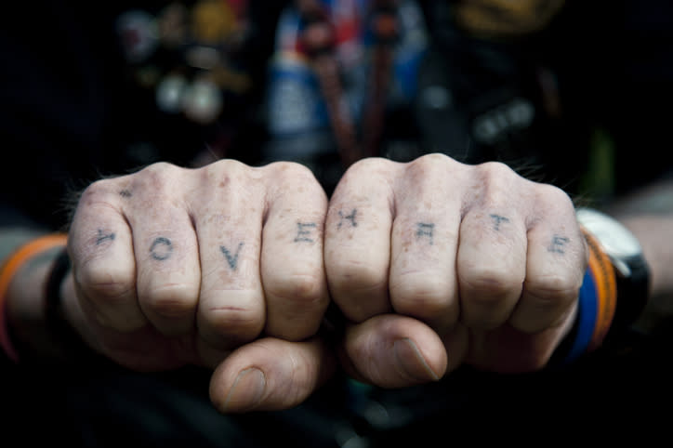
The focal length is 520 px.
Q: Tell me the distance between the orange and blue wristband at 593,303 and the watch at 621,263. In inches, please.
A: around 1.2 inches
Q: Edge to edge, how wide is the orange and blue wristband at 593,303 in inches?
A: around 0.6 inches
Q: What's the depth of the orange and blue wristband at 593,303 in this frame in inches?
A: around 7.7 inches
